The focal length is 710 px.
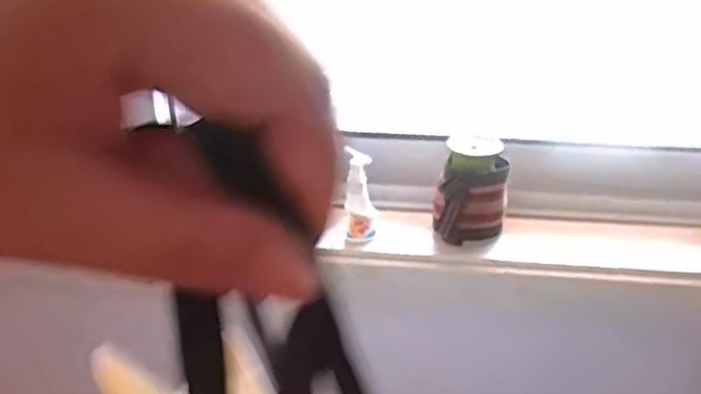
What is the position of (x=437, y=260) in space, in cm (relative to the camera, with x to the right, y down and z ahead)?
(9.0, 6.5, 72.7)

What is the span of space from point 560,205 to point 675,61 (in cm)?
180.9

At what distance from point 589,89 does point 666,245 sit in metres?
1.79

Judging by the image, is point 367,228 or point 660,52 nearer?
point 367,228

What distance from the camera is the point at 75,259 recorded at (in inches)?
5.76

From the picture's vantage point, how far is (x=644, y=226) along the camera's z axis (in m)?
0.79

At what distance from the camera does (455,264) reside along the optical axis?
0.73 m

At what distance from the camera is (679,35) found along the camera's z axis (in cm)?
230.2

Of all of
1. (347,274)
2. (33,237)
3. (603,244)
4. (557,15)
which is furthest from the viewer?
(557,15)

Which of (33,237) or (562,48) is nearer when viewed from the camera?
(33,237)

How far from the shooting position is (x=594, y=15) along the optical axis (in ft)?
7.53

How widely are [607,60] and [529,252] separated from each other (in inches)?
71.15

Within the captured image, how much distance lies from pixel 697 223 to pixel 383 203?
348 mm

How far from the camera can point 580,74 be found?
2419mm

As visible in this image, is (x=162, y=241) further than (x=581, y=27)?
No

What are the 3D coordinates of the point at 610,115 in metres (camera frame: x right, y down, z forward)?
(0.915, -0.286, 2.469)

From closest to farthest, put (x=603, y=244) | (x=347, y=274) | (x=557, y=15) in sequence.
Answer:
1. (x=347, y=274)
2. (x=603, y=244)
3. (x=557, y=15)

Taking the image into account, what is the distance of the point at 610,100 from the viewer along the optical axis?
2.45m

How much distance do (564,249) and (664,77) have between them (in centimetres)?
184.2

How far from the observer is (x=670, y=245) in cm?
77.2

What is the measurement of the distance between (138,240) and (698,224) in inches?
30.10

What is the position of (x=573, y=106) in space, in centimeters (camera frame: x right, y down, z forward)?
(79.0, -32.1, 248.5)

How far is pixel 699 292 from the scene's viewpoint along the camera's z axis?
2.231 feet
